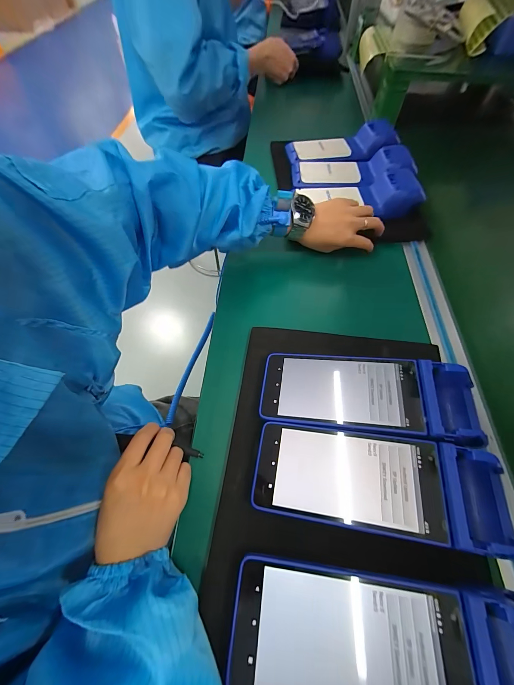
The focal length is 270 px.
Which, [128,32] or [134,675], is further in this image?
[128,32]

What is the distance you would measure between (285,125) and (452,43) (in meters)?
0.424

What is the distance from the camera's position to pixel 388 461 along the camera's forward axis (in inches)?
9.20

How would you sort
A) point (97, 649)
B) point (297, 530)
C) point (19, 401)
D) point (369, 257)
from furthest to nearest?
point (369, 257), point (297, 530), point (97, 649), point (19, 401)

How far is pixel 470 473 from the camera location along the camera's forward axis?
253 mm

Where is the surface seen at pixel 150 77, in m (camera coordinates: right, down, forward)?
(-0.277, -0.695, 0.735)

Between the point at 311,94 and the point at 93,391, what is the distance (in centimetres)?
102.8

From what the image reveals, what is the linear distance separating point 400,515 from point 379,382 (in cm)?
12.0

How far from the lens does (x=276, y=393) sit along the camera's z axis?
289mm

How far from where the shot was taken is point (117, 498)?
8.44 inches

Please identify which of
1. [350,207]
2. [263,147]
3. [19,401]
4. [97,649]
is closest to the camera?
[19,401]

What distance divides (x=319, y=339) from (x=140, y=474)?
0.249 m

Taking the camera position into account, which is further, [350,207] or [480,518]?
[350,207]

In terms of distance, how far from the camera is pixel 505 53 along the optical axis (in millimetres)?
617

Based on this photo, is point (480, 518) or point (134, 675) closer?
point (134, 675)

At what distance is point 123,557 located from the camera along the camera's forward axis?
21.1 cm

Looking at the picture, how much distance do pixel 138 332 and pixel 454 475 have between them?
5.990ft

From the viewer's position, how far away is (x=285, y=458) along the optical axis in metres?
0.253

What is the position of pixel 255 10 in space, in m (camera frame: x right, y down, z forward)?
(0.001, -1.560, 1.308)

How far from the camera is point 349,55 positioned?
3.069 feet

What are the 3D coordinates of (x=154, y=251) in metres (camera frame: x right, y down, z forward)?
(-0.129, -0.114, 0.348)

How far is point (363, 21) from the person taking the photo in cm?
84.8

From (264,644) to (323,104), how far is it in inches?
46.21
